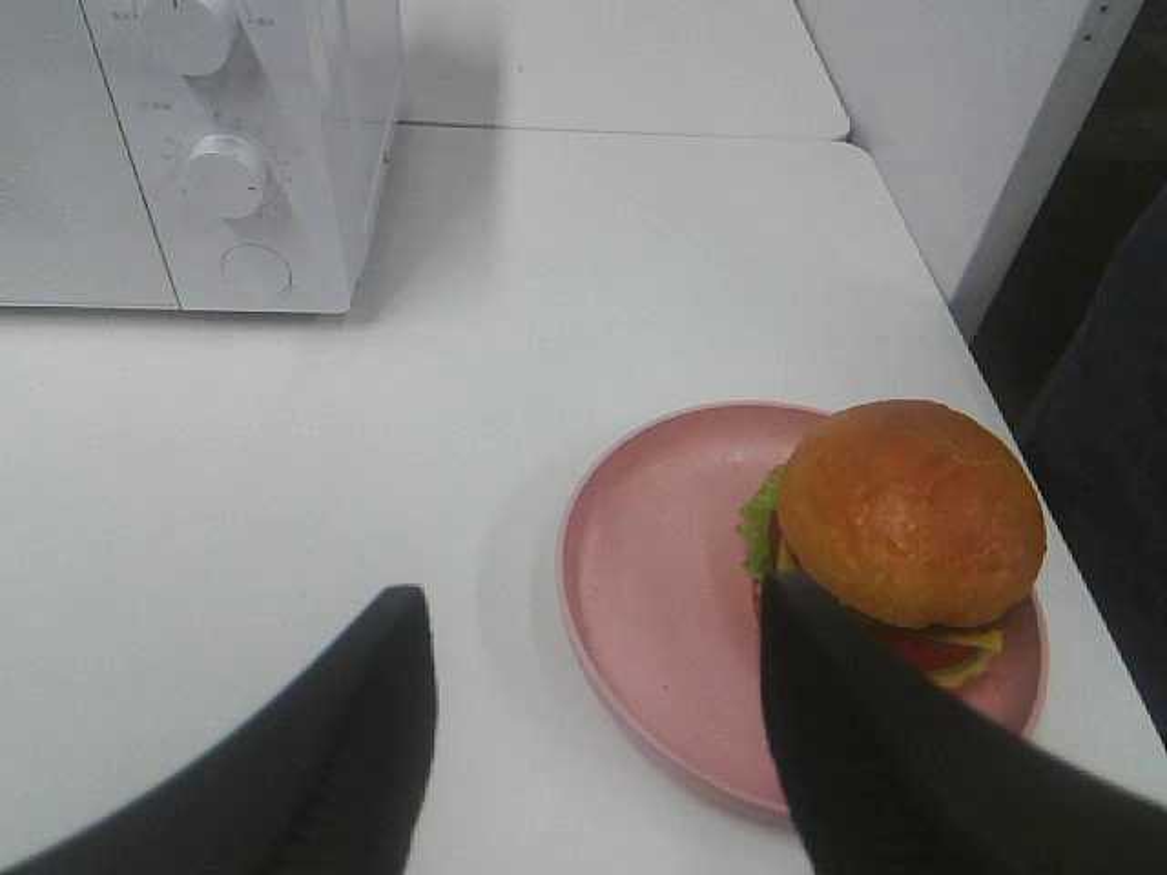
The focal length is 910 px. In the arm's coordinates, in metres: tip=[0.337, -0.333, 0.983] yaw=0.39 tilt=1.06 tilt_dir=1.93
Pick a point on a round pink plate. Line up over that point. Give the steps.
Round pink plate: at (657, 584)
Going straight down, the gripper lands: below the picture
Gap right in the picture ≈ 0.057 m
Gap up in the picture ≈ 0.152 m
Picture right, in the arm's axes = (cos(yaw), sin(yaw)) = (cos(0.39), sin(0.39)) = (0.925, 0.380)
Picture up, in the arm's axes = (-sin(yaw), cos(yaw)) = (-0.380, 0.925)
Move = gap right · picture right + gap up · picture up = 0.057 · (0.925, 0.380) + 0.152 · (-0.380, 0.925) = (-0.005, 0.162) m
Target = tip + move = (0.337, -0.333) + (-0.005, 0.162) = (0.332, -0.171) m
Length of the move = √((-0.005)² + 0.162²) = 0.162 m
Lined up before moving (within 0.02 m)? 0.162 ≥ 0.02, so no
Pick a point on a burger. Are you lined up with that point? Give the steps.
Burger: at (912, 513)
Going straight down, the gripper lands: below the picture
Gap right in the picture ≈ 0.136 m
Gap up in the picture ≈ 0.132 m
Picture right, in the arm's axes = (cos(yaw), sin(yaw)) = (cos(0.39), sin(0.39)) = (0.925, 0.380)
Picture up, in the arm's axes = (-sin(yaw), cos(yaw)) = (-0.380, 0.925)
Move = gap right · picture right + gap up · picture up = 0.136 · (0.925, 0.380) + 0.132 · (-0.380, 0.925) = (0.076, 0.174) m
Target = tip + move = (0.337, -0.333) + (0.076, 0.174) = (0.413, -0.159) m
Length of the move = √(0.076² + 0.174²) = 0.190 m
Lined up (within 0.02 m)? 0.190 ≥ 0.02, so no
